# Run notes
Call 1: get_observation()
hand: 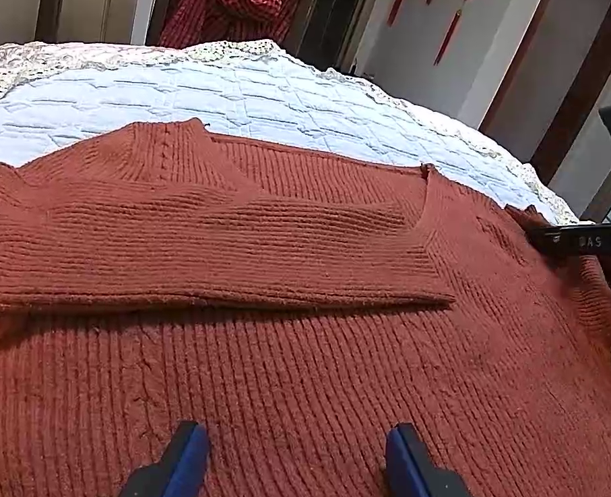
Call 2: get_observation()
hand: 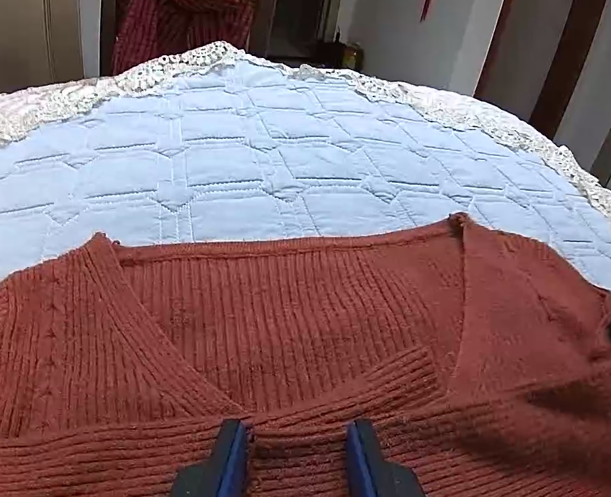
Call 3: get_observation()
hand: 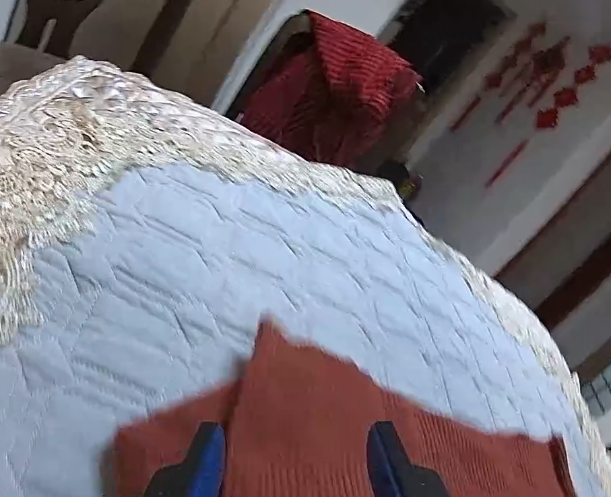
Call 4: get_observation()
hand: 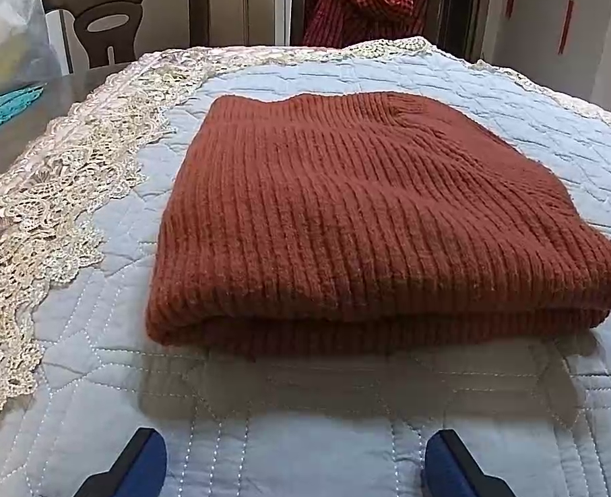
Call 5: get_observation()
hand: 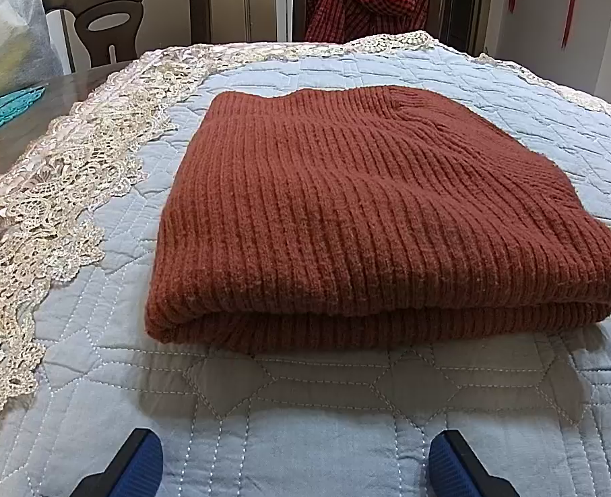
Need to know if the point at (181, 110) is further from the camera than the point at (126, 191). yes
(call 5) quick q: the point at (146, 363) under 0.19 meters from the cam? yes
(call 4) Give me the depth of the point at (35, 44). 0.542 meters
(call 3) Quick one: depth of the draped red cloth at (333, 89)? 0.862 meters
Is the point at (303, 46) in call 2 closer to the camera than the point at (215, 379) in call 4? no
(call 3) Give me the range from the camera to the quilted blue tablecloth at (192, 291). 0.224 meters
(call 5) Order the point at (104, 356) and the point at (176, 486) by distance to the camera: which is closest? the point at (176, 486)
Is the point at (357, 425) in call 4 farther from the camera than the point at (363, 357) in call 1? no
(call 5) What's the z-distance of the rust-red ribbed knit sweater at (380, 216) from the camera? 0.128 meters
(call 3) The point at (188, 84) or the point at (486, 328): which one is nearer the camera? the point at (486, 328)
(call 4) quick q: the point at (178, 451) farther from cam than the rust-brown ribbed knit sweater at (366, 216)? no
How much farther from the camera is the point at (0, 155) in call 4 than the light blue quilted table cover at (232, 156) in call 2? 0.057 meters
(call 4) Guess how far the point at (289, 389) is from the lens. 0.127 meters
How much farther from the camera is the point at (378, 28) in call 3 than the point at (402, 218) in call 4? 1.499 meters
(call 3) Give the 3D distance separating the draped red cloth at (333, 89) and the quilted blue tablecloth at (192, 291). 0.750 meters
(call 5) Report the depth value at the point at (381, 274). 0.117 meters
